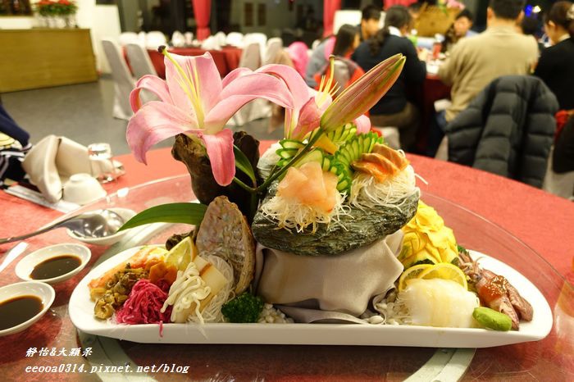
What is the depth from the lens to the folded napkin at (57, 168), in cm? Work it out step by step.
Edges: (33, 185), (82, 144)
Actual size across the view ≈ 15.4 cm
Size in pixels = √((82 - 33)² + (185 - 144)²) = 64 px
Focal length ≈ 380 px
Depth = focal length · actual size / size in pixels = 380 · 15.4 / 64 = 91.4 cm
